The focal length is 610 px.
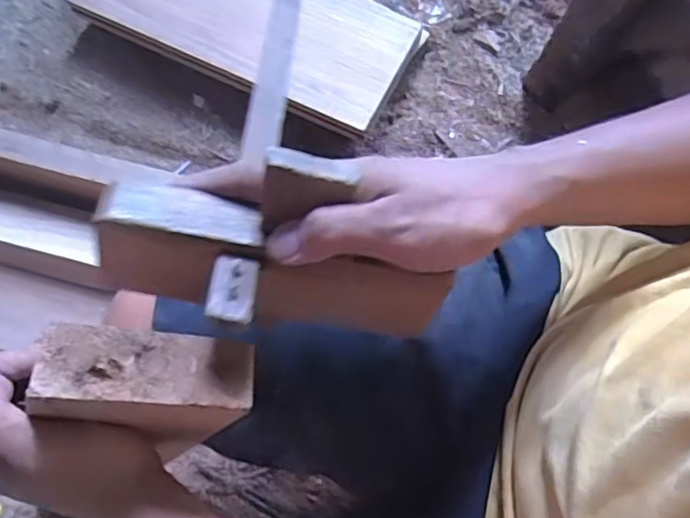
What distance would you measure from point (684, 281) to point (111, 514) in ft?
1.084

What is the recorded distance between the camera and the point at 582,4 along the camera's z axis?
2.144 ft

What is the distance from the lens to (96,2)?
825 millimetres

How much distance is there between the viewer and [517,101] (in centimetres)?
82.6

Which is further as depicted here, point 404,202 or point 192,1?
point 192,1

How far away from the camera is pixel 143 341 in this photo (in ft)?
0.970

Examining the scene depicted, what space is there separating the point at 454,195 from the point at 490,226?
23mm

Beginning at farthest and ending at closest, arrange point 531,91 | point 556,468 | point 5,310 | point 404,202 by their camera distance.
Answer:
point 531,91 > point 5,310 > point 556,468 > point 404,202

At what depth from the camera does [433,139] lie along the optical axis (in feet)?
2.732

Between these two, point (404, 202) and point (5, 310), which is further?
point (5, 310)

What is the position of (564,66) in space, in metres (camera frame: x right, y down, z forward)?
(0.269, -0.236, 0.748)

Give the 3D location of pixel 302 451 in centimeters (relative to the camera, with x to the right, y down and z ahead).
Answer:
(-3.2, 14.4, 45.9)

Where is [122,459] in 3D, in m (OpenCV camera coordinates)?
(-0.117, 0.106, 0.323)

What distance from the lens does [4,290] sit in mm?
722

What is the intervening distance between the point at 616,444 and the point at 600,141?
6.04 inches

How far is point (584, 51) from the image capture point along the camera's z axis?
0.714 metres

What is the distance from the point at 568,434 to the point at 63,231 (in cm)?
61.4

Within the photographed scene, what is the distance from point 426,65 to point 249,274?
66.1 cm

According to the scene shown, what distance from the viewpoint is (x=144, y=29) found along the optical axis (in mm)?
817

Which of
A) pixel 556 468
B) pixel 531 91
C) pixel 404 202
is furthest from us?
pixel 531 91

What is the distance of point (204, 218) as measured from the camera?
0.989 ft

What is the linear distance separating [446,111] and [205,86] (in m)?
0.339

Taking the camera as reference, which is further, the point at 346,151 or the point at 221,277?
the point at 346,151
